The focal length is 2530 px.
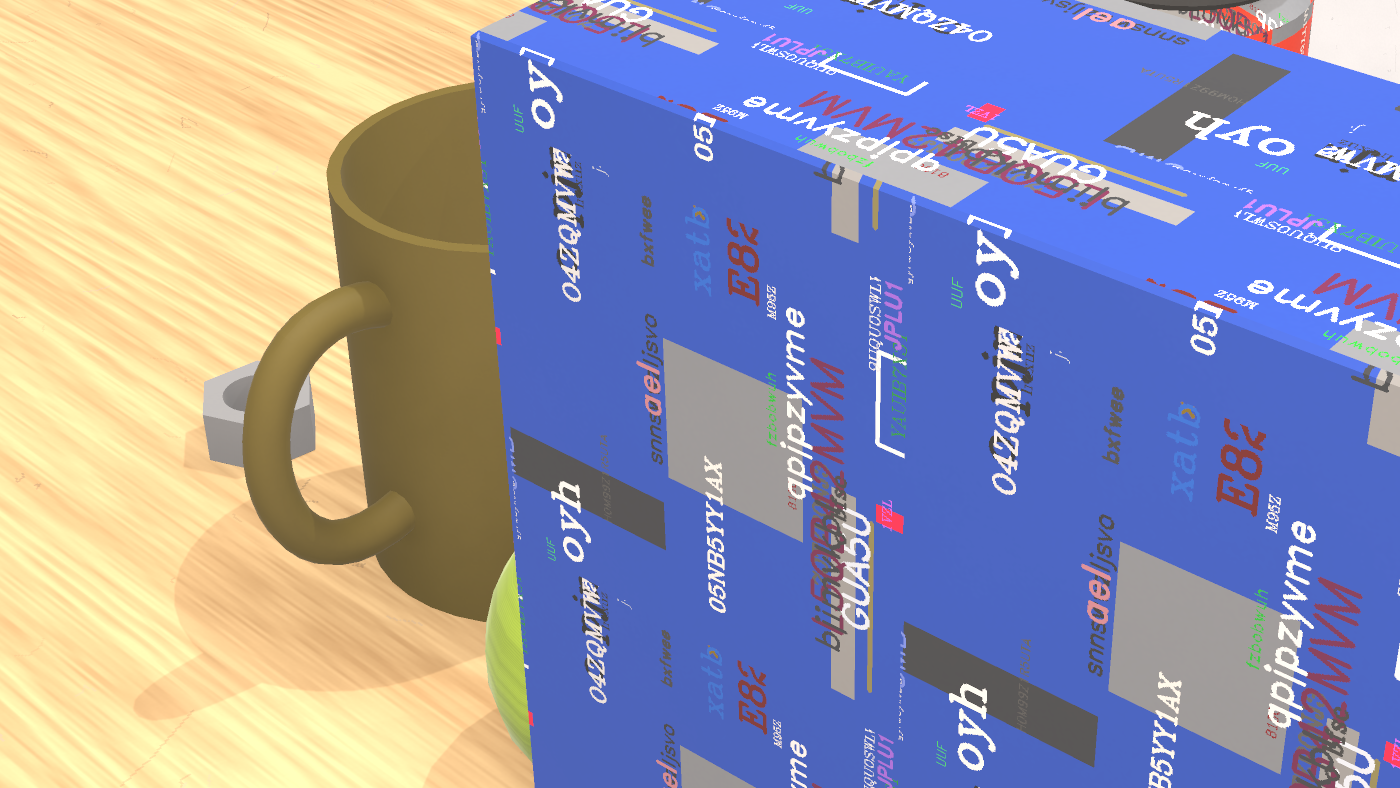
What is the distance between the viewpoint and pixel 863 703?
0.348m

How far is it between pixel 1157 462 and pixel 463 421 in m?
0.262

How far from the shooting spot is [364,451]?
0.564 metres

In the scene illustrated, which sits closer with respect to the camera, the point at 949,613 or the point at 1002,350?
the point at 1002,350

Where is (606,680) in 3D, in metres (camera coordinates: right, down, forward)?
(-0.014, 0.044, 0.387)

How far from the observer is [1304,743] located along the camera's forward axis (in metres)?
0.296

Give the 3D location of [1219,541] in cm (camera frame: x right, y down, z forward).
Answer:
(6.0, 1.7, 29.0)

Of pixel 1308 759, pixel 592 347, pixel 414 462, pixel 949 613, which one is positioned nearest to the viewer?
pixel 1308 759

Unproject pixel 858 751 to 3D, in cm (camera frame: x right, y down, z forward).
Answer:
(2.2, 5.0, 35.3)

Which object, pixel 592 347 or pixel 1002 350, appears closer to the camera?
pixel 1002 350

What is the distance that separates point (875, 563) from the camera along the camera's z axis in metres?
0.333

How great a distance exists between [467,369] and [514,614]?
0.063 metres

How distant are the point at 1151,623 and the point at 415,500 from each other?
27.4cm

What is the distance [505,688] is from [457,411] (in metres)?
0.070

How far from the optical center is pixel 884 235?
12.00 inches

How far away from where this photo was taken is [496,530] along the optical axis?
1.795ft

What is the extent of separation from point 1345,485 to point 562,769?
16.9 centimetres

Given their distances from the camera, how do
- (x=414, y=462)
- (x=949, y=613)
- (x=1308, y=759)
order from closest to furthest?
(x=1308, y=759), (x=949, y=613), (x=414, y=462)

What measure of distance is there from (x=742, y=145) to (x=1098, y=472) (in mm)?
60

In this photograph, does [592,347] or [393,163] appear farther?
[393,163]

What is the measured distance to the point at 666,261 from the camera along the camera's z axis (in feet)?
1.096

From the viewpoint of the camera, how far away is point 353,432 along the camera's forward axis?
2.054 feet

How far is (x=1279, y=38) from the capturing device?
0.533m
